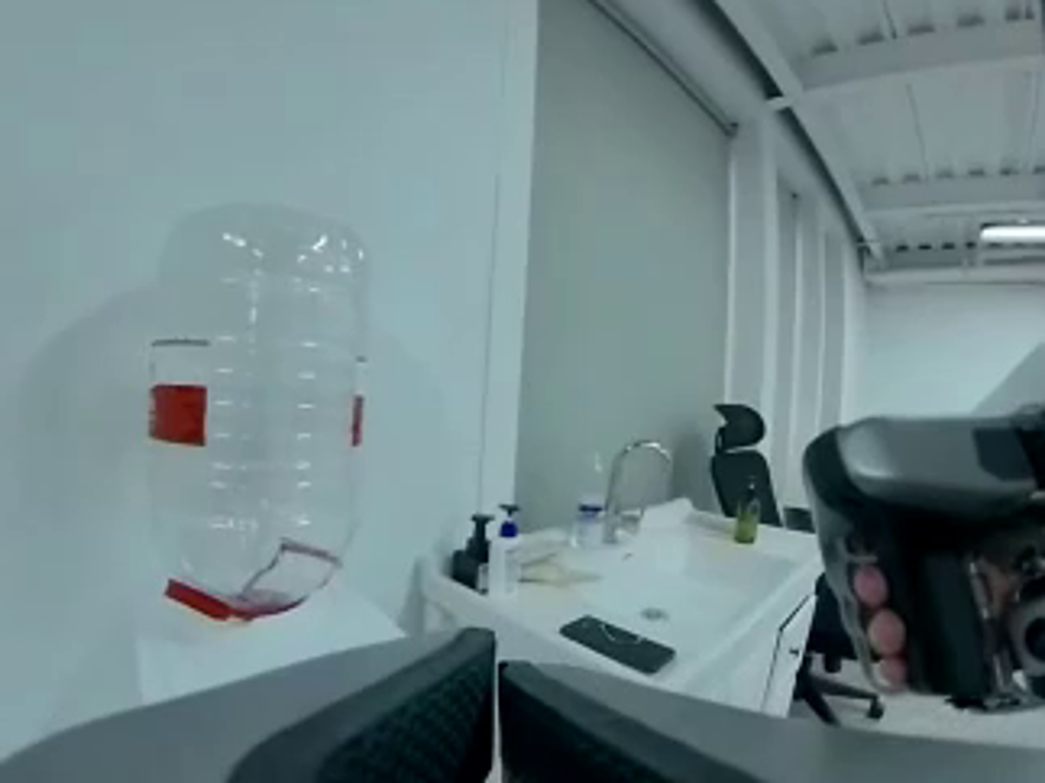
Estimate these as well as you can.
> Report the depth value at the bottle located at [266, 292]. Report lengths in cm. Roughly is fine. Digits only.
46
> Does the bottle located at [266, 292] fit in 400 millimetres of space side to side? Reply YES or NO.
YES
